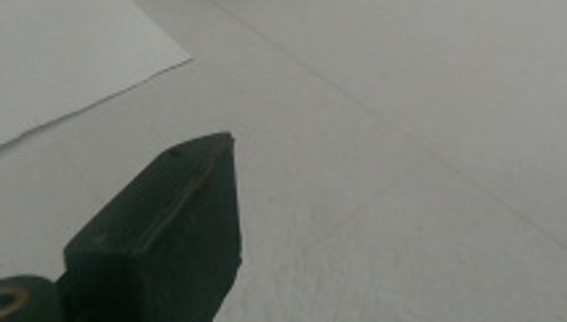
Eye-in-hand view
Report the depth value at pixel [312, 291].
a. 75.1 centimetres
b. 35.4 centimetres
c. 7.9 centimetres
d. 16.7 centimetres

d

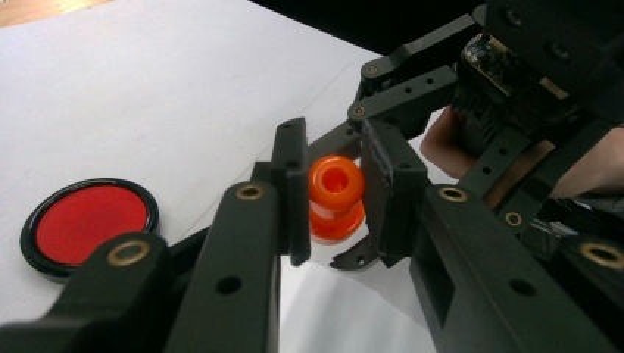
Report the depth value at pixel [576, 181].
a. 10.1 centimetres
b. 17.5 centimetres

b

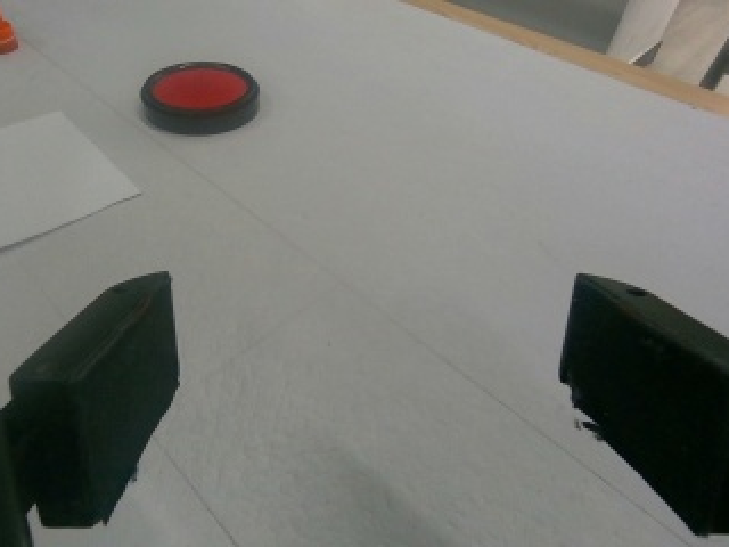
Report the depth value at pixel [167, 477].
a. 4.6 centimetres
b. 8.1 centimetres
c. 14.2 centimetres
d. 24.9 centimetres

c

